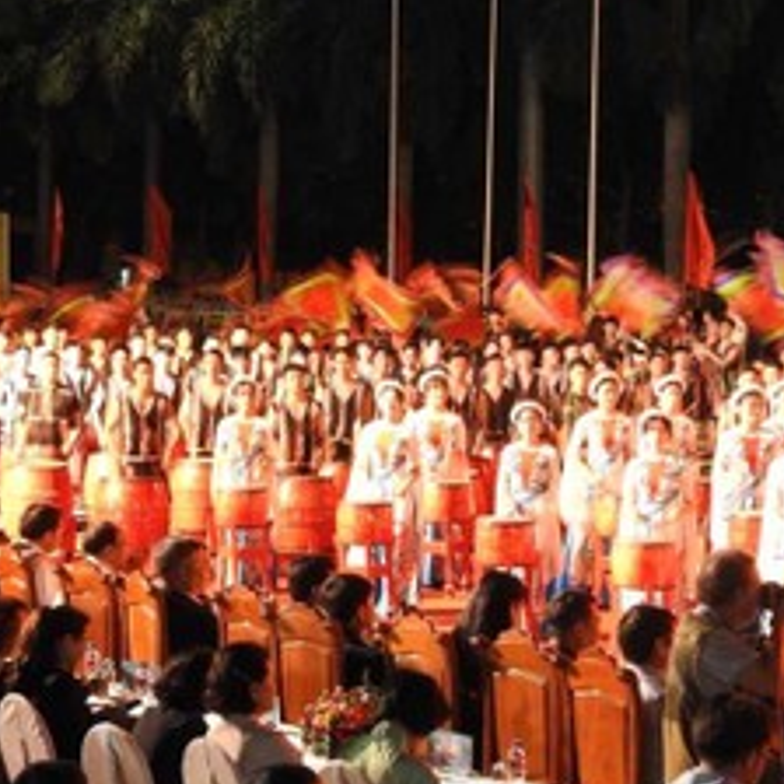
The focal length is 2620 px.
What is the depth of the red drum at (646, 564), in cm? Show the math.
Opposite edges: (611, 566), (681, 566)
Real span: about 41.2 cm
Span in the image = 681 - 611 = 70 px
Depth = focal length * real span / span in the image = 2620 * 41.2 / 70 = 1542.1 cm
